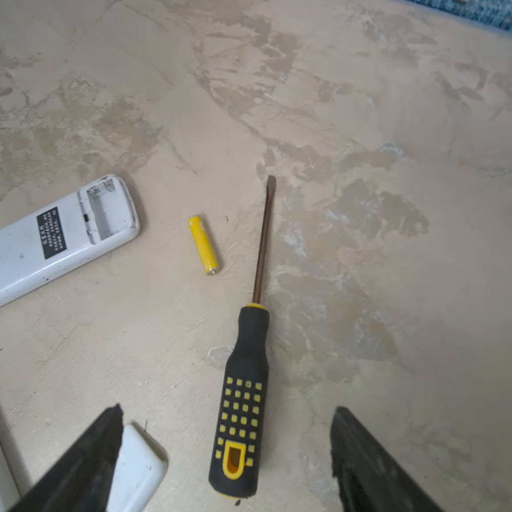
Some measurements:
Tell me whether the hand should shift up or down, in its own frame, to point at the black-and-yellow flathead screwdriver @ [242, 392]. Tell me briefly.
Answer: Move the gripper down.
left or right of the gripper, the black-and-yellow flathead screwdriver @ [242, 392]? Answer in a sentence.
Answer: The side of the gripper that the black-and-yellow flathead screwdriver @ [242, 392] is on is the right.
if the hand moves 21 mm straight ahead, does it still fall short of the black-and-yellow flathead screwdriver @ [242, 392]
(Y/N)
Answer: Y
